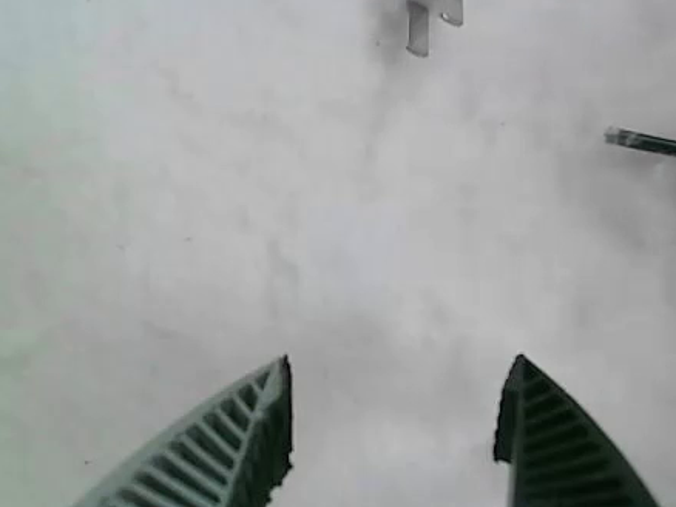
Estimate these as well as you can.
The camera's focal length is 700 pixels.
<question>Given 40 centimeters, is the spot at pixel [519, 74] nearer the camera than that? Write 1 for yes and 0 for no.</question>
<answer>1</answer>
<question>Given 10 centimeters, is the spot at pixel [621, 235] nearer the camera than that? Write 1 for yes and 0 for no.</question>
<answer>0</answer>
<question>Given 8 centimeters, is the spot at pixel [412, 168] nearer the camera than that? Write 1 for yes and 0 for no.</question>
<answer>0</answer>
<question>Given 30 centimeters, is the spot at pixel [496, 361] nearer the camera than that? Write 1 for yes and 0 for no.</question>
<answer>1</answer>
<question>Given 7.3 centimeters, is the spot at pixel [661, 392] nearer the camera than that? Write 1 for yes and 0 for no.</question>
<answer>0</answer>
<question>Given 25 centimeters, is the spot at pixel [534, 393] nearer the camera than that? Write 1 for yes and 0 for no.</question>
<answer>1</answer>
